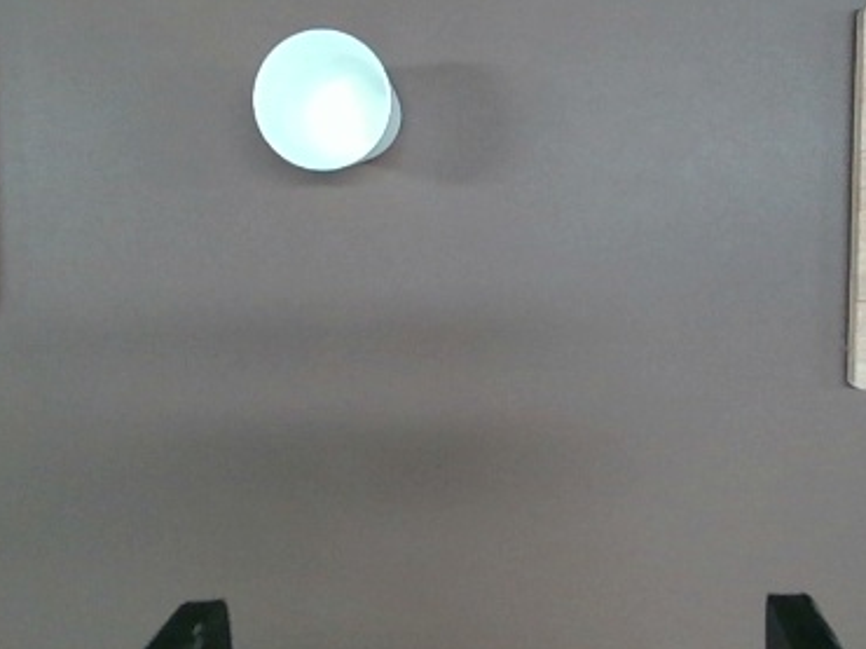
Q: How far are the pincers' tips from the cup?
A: My estimate: 44.2 centimetres.
